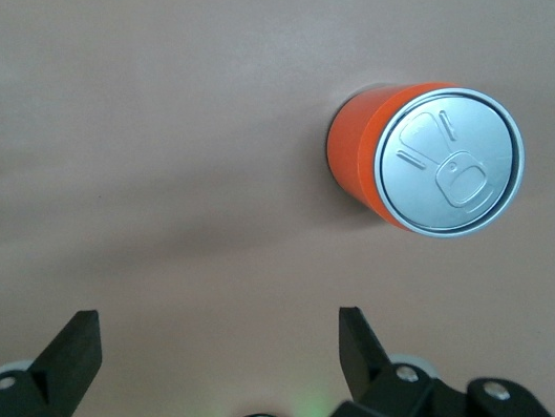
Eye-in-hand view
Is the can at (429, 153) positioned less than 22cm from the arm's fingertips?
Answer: No
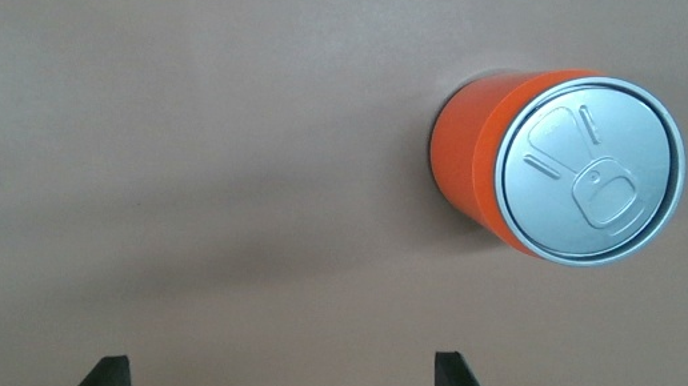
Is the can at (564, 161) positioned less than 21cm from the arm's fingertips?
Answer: No
